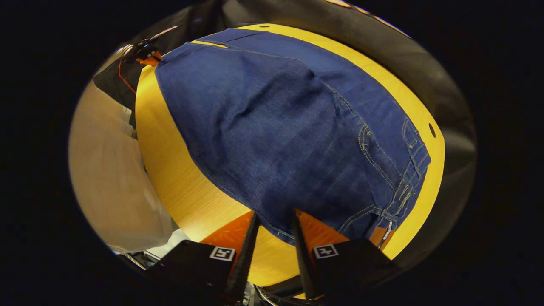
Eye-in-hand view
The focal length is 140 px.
In camera coordinates, the jeans seen at (289, 127) has a depth of 15.8 cm.
Of point (238, 225) and point (315, 202), the camera is farther from point (315, 202).
Seen from the camera, point (230, 236) lies at a depth of 8.7 cm.
The z-distance from the camera to point (224, 119) is 16.0 cm.
In camera coordinates, point (330, 142) has a depth of 15.5 cm.
The camera sees point (194, 91) at a depth of 17.3 cm.
Point (349, 153) lies at roughly 15.2 cm from the camera.
Between the jeans seen at (289, 127) and point (238, 225), the distance is 13.2 cm.
